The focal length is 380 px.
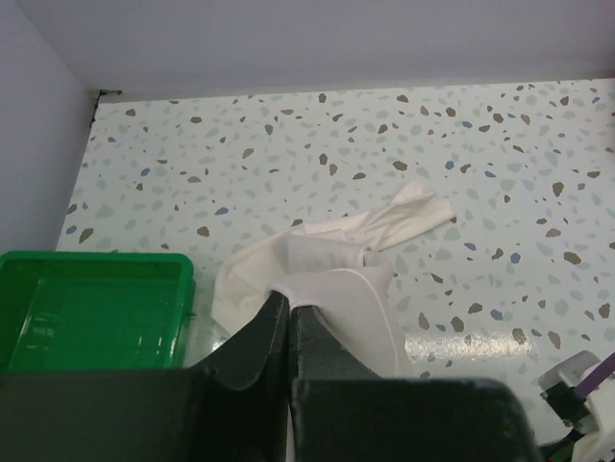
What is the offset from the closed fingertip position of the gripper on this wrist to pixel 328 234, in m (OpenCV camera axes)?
(0.027, -0.024, 0.352)

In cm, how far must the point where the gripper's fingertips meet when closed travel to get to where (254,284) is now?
33.4

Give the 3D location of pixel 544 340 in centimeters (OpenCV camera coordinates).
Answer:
(27.0, 12.4, 43.4)

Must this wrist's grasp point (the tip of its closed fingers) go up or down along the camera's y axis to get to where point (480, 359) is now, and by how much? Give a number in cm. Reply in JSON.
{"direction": "down", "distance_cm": 12.0}

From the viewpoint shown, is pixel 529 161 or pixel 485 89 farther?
pixel 485 89

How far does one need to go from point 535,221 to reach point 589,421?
0.319m

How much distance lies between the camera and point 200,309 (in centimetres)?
47.4

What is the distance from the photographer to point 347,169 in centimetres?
54.6

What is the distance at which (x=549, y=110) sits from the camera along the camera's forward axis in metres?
0.568

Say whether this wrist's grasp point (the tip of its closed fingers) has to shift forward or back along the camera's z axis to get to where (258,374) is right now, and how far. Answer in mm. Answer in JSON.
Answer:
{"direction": "back", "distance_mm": 79}

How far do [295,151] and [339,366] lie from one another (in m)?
0.513

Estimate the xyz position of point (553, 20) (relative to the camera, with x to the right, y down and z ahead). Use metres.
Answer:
(0.346, -0.308, 0.535)

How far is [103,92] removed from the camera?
2.135 feet

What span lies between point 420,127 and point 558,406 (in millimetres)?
426

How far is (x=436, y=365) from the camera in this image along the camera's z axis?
0.431 meters

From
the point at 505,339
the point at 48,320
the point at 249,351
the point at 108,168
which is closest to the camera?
the point at 249,351

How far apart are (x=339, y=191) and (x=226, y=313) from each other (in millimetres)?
226

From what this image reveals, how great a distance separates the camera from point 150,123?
60.6 centimetres

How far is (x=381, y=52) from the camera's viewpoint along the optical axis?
58.2 cm

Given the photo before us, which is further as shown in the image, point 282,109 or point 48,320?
point 282,109

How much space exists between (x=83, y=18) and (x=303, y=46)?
0.317m

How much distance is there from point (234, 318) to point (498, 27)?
0.554m

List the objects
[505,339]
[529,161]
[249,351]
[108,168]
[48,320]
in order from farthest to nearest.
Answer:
[108,168]
[529,161]
[48,320]
[505,339]
[249,351]

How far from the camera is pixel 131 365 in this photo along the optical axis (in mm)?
449

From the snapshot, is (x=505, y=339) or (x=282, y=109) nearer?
(x=505, y=339)

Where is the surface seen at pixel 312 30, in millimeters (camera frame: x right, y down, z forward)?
(-1, -300, 548)

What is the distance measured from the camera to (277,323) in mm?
103
